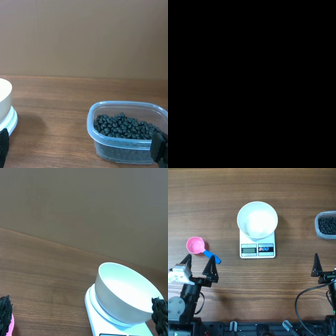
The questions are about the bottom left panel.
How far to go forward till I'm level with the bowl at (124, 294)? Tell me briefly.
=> Close to 25.3 centimetres.
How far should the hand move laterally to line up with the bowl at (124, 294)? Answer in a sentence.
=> That's 10.9 centimetres to the right.
